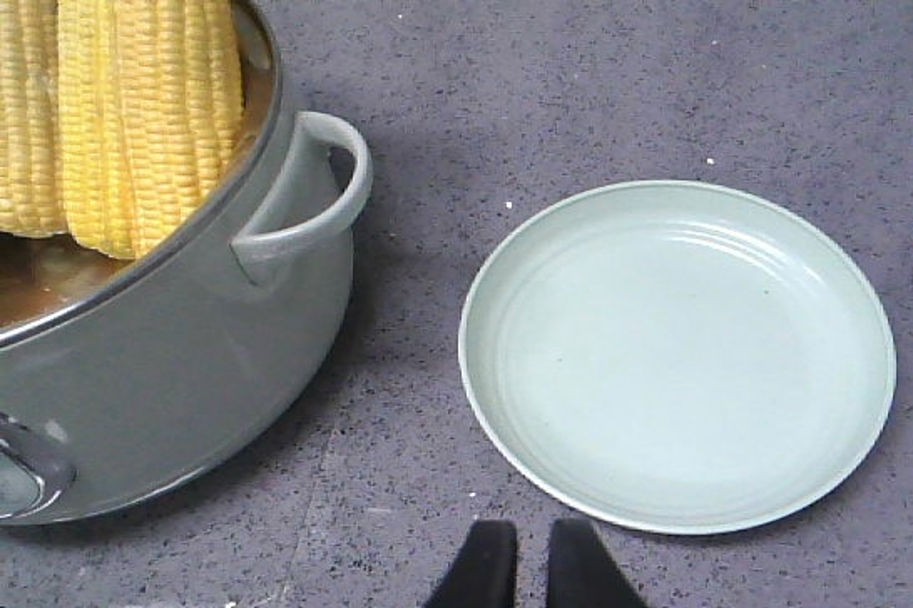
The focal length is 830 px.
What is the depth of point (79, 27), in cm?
34.3
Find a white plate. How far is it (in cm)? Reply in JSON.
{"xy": [678, 354], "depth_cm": 40.2}
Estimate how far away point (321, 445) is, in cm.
39.3
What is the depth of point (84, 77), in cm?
34.6
